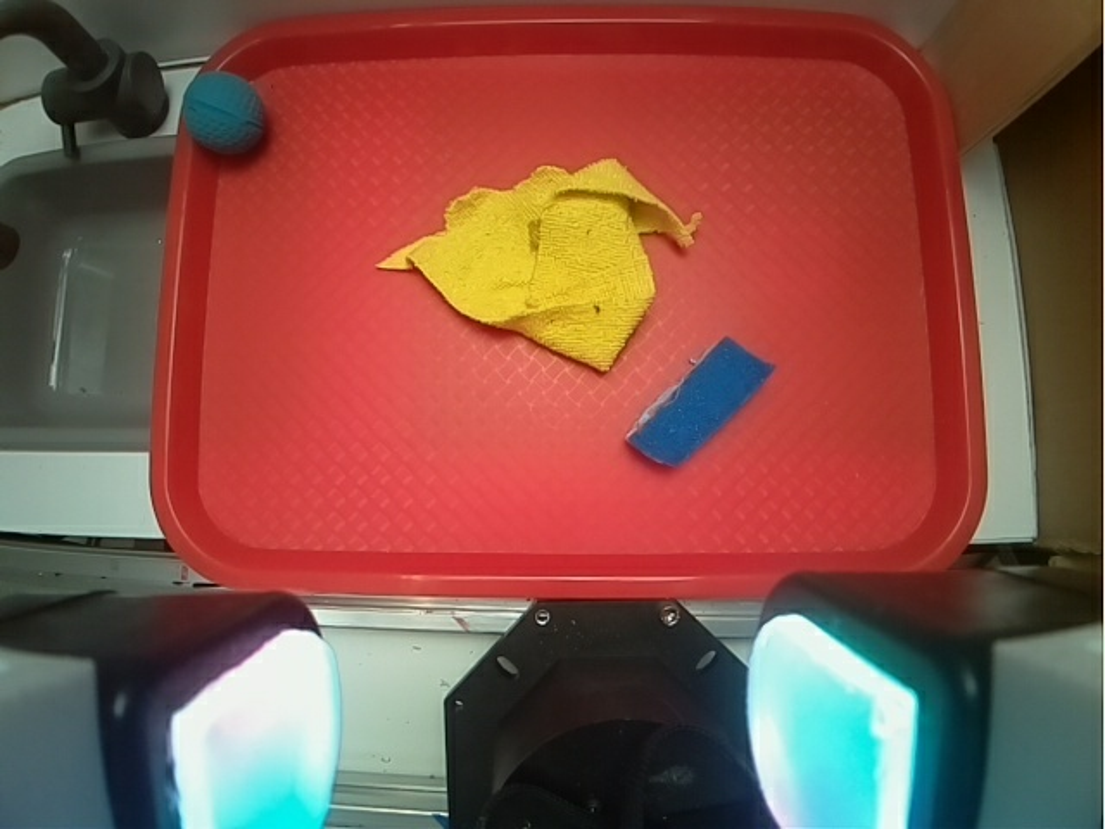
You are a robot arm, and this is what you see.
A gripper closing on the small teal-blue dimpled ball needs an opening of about 4.5 cm.
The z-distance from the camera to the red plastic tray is 29.5 cm.
